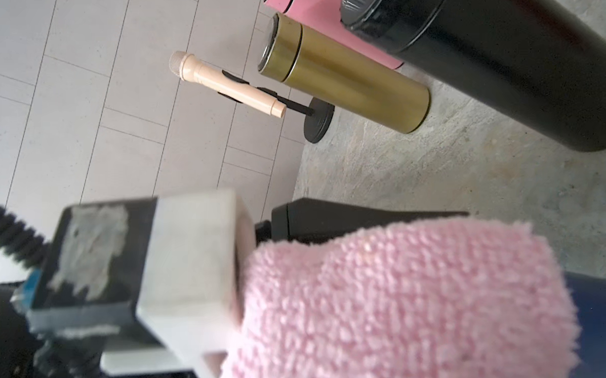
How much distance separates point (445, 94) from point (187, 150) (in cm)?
58.6

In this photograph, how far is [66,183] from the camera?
713mm

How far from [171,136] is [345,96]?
1.648ft

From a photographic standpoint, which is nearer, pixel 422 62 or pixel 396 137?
pixel 422 62

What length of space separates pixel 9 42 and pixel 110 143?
0.24 metres

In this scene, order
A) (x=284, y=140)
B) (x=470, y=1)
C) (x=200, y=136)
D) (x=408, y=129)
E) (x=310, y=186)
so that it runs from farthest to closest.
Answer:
(x=284, y=140) → (x=200, y=136) → (x=310, y=186) → (x=408, y=129) → (x=470, y=1)

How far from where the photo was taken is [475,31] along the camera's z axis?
18.6cm

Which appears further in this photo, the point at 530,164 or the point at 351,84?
the point at 351,84

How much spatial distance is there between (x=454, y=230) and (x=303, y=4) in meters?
0.47

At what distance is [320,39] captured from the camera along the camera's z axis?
396mm

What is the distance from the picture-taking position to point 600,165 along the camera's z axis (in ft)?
0.86

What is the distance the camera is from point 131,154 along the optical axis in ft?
2.48

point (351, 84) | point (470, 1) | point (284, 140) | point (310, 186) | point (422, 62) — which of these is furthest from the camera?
point (284, 140)

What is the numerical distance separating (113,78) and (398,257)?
834 mm

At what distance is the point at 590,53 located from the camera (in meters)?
0.21

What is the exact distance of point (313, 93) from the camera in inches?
16.99

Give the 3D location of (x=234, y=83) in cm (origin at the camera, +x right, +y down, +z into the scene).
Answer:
(-13.1, -18.4, 65.0)

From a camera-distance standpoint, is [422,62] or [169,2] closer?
[422,62]

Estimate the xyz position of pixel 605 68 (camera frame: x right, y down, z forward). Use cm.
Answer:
(19.4, -7.2, 22.2)

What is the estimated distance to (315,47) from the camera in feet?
1.29

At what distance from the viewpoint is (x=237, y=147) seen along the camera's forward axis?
84.6 centimetres

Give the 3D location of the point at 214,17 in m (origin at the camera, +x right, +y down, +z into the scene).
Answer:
(-0.208, -0.371, 0.807)

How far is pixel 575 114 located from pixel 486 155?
0.12 metres
